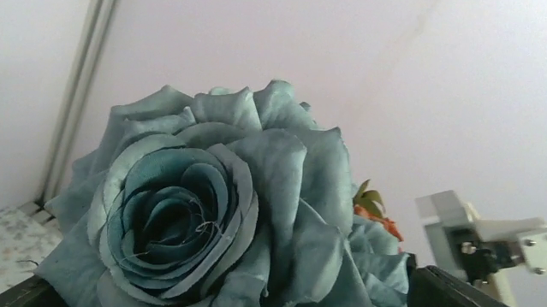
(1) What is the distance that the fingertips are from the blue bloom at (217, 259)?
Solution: 2.6 centimetres
